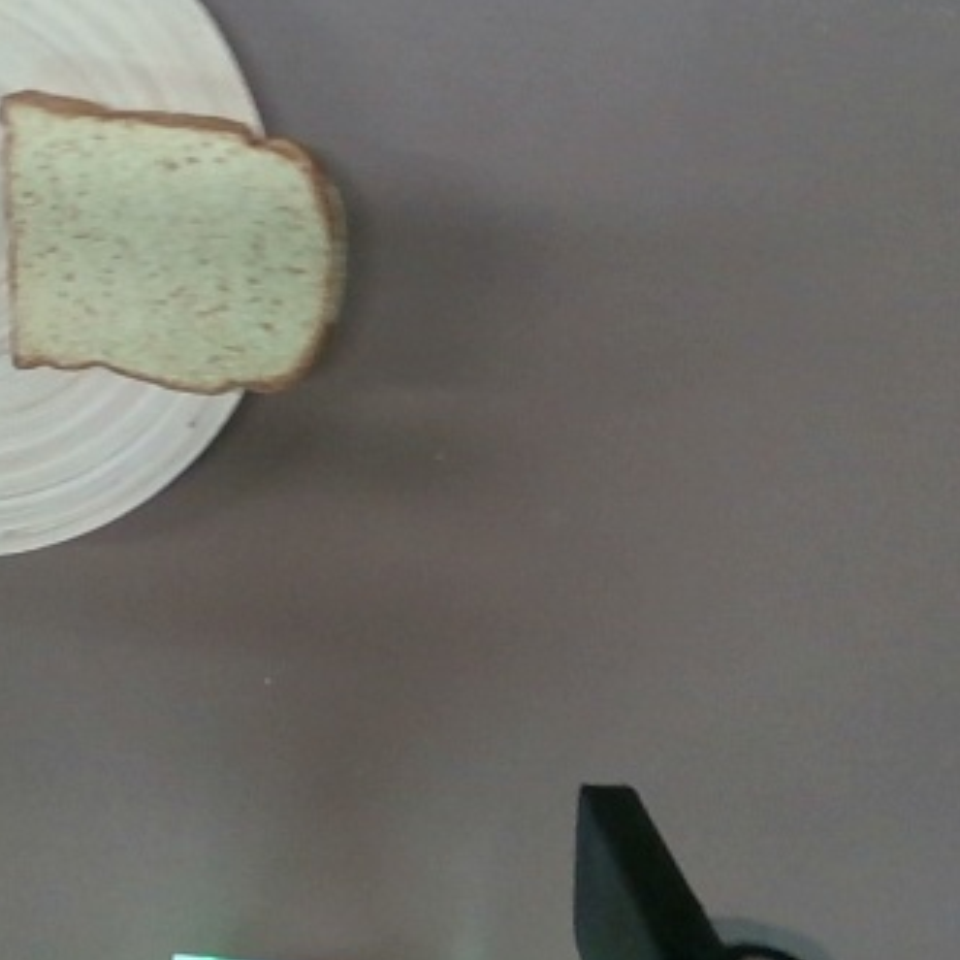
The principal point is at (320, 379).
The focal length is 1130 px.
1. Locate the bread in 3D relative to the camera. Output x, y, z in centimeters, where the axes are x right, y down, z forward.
(-5.8, -5.6, 44.5)
